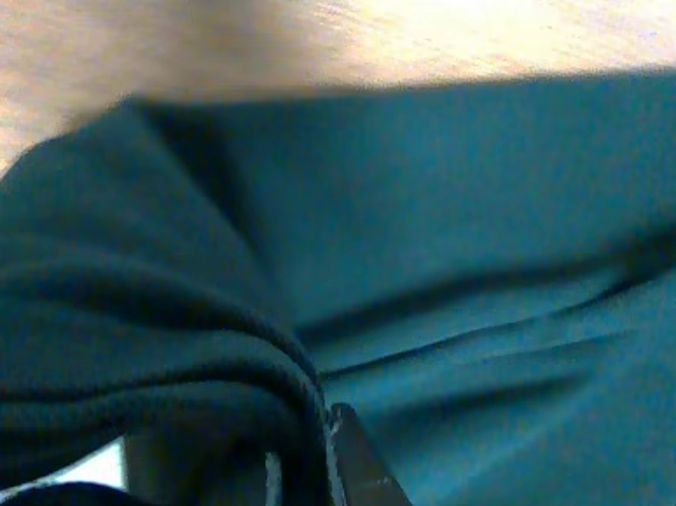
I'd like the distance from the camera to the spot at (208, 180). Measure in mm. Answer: 214
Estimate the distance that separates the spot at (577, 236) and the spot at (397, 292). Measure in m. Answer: 0.097
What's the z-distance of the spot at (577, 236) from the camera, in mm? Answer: 272
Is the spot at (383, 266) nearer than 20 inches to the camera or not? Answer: yep
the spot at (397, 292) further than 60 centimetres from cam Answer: nope
